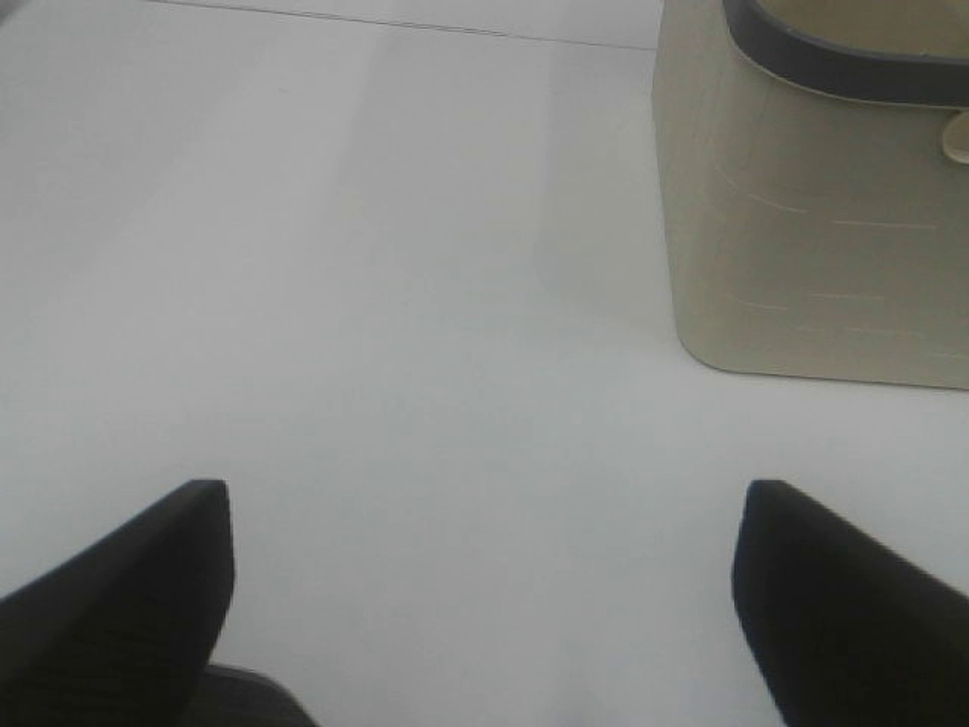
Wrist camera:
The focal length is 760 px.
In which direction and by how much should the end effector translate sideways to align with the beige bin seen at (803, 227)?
Right 0.150 m
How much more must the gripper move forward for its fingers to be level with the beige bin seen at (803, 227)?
About 0.238 m
